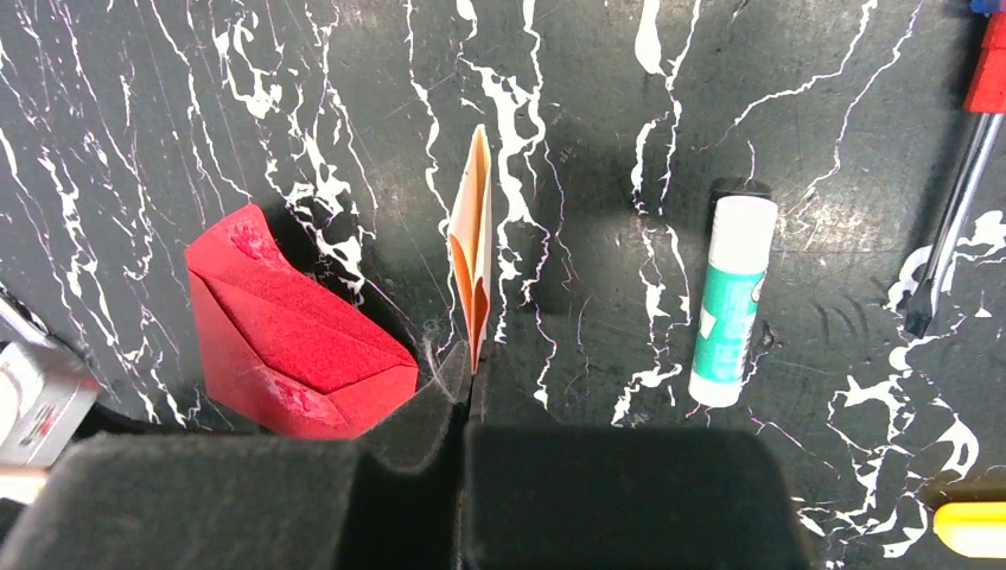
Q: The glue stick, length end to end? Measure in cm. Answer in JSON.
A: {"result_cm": 8.3}
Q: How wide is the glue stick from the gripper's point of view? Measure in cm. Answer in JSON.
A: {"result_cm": 1.8}
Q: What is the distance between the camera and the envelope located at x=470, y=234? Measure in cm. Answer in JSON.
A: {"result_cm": 13.2}
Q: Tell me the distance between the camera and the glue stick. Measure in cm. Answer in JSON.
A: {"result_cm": 17.5}
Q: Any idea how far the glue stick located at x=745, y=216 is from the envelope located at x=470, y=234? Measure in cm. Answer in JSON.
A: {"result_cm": 10.1}
